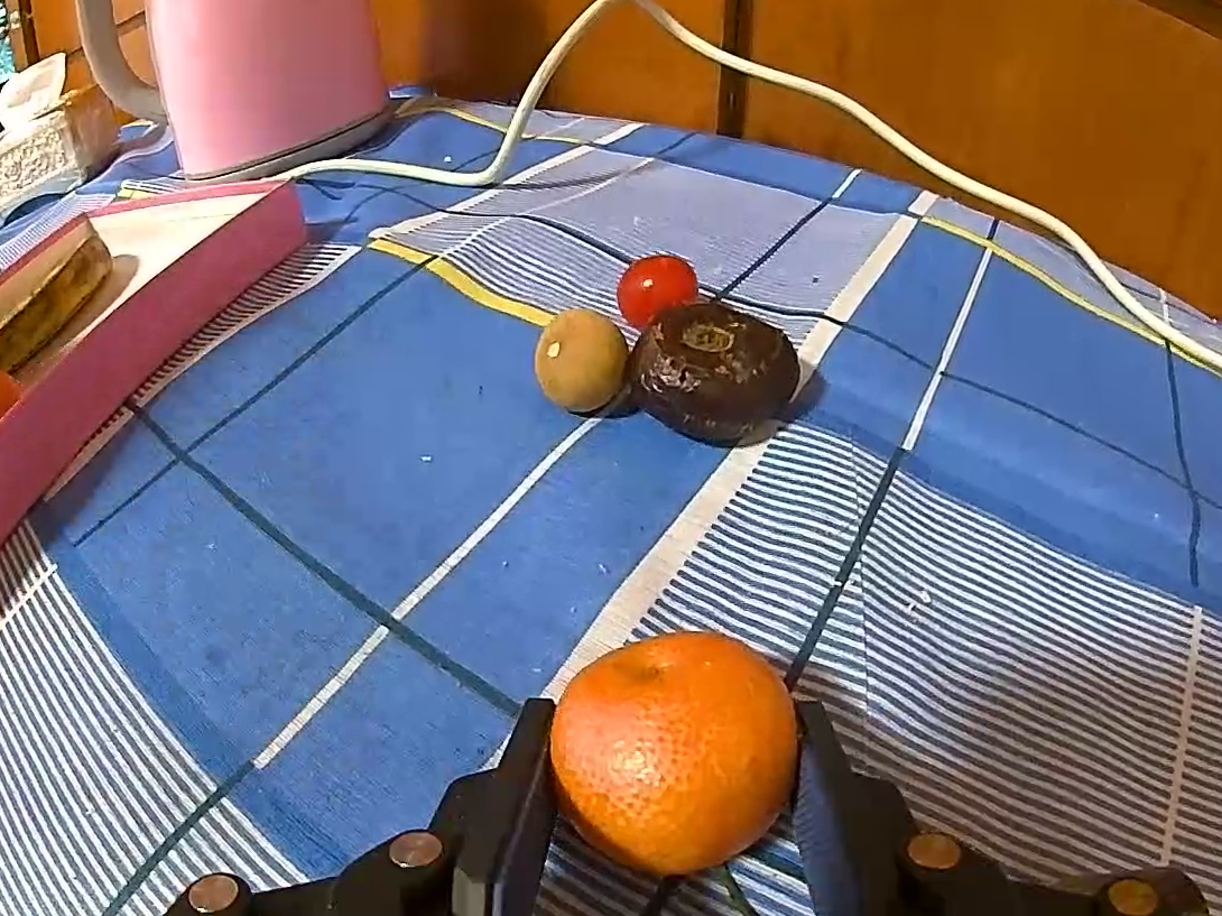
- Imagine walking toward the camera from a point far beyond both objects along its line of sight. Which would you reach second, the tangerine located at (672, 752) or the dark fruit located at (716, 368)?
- The tangerine
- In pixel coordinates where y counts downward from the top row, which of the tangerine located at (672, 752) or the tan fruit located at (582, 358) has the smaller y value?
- The tan fruit
